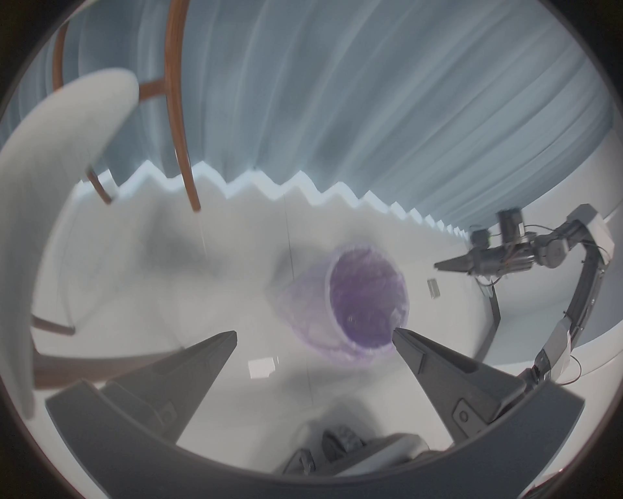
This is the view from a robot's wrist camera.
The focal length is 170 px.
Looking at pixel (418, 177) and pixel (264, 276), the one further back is pixel (418, 177).
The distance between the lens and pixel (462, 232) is 135.9 cm.
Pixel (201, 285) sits 40.7 cm from the camera.
